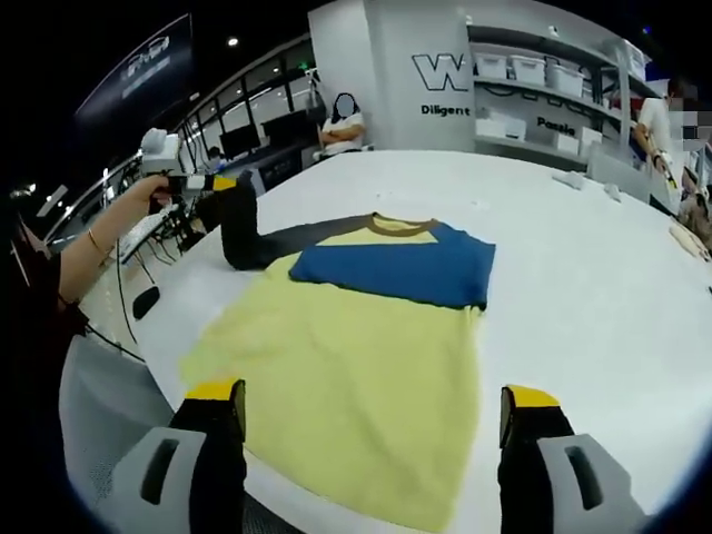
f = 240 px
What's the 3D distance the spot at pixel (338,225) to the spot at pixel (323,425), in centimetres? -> 36.5 cm.
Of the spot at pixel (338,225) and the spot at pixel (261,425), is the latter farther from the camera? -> No.
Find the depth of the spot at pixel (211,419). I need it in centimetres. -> 6.3 cm.
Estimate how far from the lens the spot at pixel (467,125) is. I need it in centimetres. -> 197.0 cm.
